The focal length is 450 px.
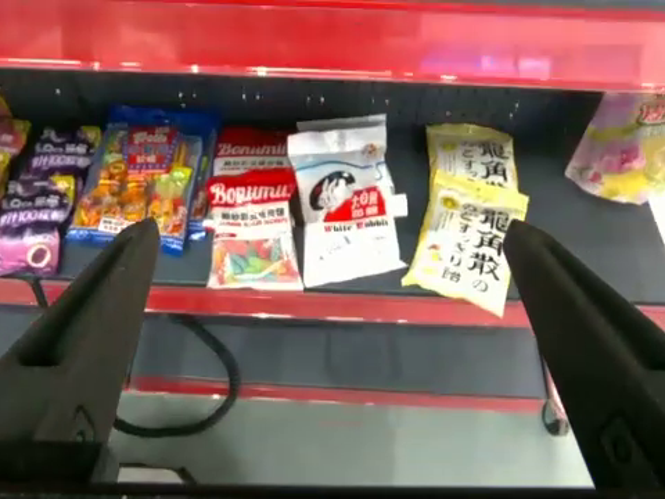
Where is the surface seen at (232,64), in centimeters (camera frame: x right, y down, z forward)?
(-5.5, -10.1, 24.7)

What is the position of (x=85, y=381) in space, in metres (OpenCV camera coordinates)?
(-0.045, 0.024, 0.079)

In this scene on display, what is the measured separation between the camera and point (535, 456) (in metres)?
1.007

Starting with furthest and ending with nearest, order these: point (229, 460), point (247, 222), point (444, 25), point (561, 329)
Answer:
point (229, 460) > point (247, 222) > point (444, 25) > point (561, 329)

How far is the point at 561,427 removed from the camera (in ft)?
3.321

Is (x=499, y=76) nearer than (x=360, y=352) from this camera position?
Yes

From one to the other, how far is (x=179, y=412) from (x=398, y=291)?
0.622 metres

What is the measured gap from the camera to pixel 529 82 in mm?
264

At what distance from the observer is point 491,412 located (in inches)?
41.05

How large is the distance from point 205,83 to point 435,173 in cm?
36.3

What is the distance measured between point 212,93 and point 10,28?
461mm

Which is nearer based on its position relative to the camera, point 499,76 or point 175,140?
point 499,76

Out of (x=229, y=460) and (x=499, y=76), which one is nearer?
(x=499, y=76)

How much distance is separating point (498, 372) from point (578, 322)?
3.163ft

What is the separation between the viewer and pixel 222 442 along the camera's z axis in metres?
0.958

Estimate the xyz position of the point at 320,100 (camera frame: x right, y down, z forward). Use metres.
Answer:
(-0.019, -0.225, 0.697)

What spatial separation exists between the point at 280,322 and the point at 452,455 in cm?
45.9

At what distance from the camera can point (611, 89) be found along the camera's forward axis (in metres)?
0.272

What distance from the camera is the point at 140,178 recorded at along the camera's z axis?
0.632 metres

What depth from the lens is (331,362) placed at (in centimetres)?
95.7

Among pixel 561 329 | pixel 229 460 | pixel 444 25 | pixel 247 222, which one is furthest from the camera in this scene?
pixel 229 460

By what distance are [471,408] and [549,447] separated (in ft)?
0.650

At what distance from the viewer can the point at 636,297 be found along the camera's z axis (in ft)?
2.126
